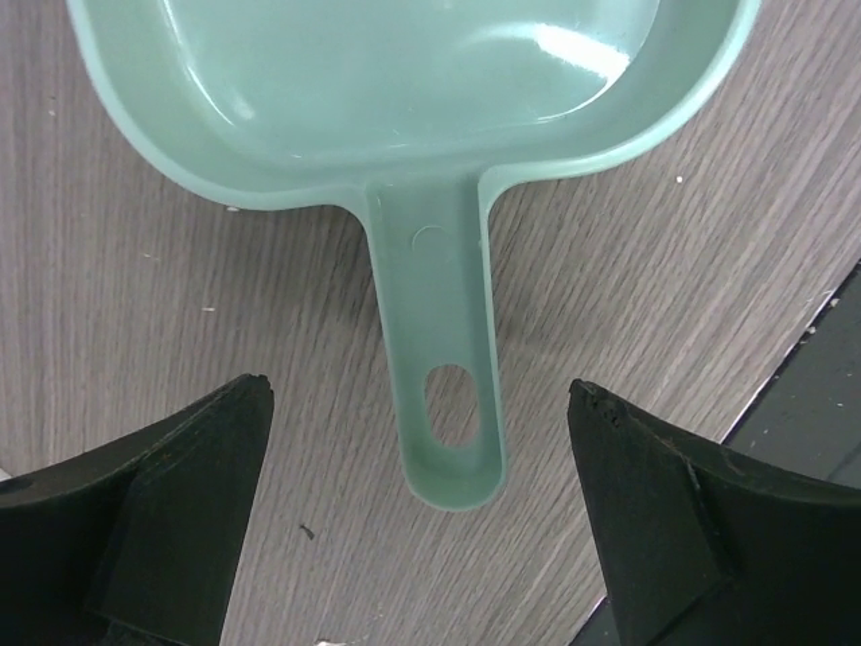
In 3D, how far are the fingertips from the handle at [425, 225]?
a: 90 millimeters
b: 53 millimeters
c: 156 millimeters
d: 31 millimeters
b

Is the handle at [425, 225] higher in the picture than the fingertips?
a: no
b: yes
b

